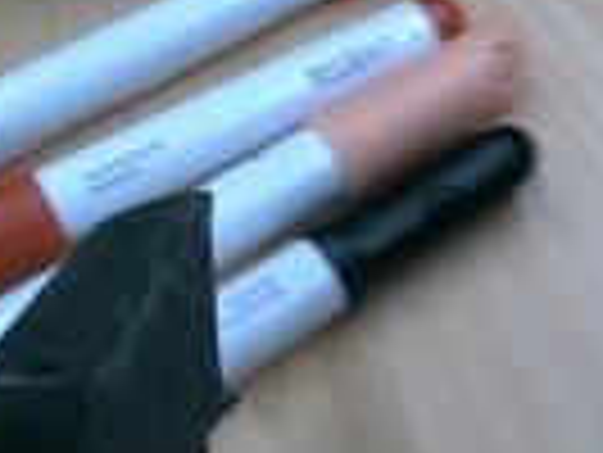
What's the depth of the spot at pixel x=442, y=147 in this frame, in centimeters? 18.5 centimeters
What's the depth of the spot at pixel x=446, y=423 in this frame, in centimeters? 16.6 centimeters
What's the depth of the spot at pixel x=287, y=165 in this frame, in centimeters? 17.6 centimeters
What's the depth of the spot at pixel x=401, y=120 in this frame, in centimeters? 18.0 centimeters
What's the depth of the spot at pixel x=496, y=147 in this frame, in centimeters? 17.6 centimeters
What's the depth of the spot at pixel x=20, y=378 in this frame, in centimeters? 7.1 centimeters
